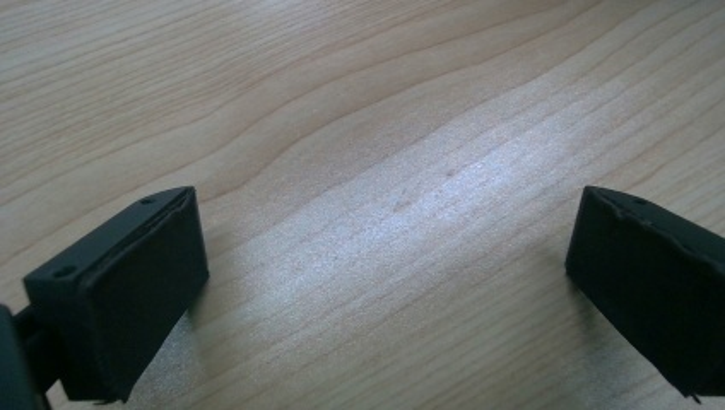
From where this photo was taken, how far away is the surface at x=503, y=275, in centimetres? Just the number.
9.7

Can you see whether the surface at x=231, y=243 or the surface at x=548, y=86 is farther from the camera?
surface at x=548, y=86

Which object, the surface at x=633, y=29 or the surface at x=455, y=359, has more distance to the camera?
surface at x=633, y=29

closest to cam between the surface at x=86, y=224 and the surface at x=118, y=16?
surface at x=86, y=224

What's the distance between the surface at x=633, y=29 and the surface at x=86, y=224, in centimetres? Just the number.
18.9

